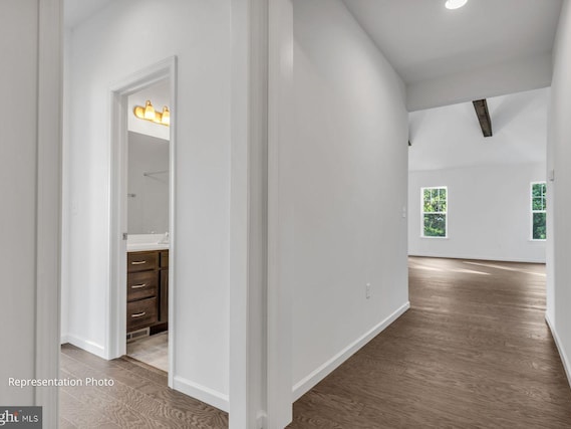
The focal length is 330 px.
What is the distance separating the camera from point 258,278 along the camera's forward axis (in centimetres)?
170

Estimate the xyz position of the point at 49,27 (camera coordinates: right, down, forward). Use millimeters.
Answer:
(-604, -479, 872)

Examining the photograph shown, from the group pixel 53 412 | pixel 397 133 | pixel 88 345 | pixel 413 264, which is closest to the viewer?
pixel 53 412

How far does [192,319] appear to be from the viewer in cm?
205

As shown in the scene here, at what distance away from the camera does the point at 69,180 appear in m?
2.95

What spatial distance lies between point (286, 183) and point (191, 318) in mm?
1030

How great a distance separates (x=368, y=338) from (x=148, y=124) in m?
3.01

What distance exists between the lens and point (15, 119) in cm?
83

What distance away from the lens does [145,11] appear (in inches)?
94.0

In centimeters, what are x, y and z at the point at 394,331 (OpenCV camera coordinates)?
(104, 111, 315)

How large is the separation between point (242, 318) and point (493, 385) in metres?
1.68

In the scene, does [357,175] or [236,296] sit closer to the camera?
[236,296]

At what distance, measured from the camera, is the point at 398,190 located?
12.2ft

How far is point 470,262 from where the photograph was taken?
8.19 metres

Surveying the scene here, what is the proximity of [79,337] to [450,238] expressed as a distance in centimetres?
896

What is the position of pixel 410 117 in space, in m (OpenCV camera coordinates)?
(2.86, -2.21, 7.51)

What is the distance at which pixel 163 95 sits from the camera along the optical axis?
3.64 meters

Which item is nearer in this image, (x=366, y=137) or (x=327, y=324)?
(x=327, y=324)

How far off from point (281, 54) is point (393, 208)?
232 cm

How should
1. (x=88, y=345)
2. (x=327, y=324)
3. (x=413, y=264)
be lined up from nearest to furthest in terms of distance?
(x=327, y=324)
(x=88, y=345)
(x=413, y=264)

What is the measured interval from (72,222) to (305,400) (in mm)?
2391

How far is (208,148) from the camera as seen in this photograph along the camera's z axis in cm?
200

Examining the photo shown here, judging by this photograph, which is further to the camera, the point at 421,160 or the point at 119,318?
the point at 421,160
